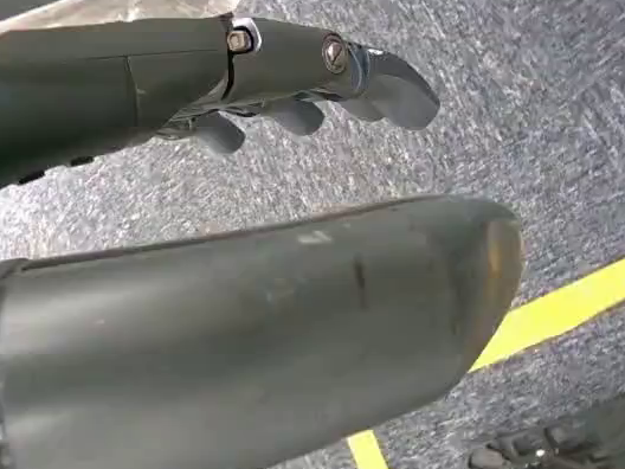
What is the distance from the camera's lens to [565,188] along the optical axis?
0.554 meters

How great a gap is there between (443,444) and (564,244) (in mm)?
268

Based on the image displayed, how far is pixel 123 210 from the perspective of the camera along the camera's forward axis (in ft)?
3.155

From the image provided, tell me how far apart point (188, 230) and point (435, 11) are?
503mm

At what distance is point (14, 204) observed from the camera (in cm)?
120.1

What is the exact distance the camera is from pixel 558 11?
573mm

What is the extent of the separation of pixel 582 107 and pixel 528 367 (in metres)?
0.287

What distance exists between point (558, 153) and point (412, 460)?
15.58 inches

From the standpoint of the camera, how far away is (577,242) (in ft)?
1.783

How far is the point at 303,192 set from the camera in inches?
29.07

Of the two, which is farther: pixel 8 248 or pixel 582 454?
pixel 8 248

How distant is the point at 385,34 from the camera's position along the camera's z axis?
68.9 cm

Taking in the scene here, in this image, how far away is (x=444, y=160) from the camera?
2.063 feet

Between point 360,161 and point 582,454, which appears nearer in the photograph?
point 582,454

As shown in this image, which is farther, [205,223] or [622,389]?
[205,223]

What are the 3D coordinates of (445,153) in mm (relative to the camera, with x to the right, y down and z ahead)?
(163, -99, 630)

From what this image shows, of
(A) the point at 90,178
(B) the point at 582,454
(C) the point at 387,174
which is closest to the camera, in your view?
(B) the point at 582,454

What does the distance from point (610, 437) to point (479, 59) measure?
1.420 feet

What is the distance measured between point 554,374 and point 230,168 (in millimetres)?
541

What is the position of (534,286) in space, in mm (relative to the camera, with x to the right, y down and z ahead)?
(243, 57, 563)

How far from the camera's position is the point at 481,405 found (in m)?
0.582

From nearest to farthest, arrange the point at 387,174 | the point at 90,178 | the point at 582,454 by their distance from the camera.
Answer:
the point at 582,454 → the point at 387,174 → the point at 90,178

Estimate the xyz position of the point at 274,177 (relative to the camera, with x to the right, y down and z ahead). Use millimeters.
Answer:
(-59, -87, 770)
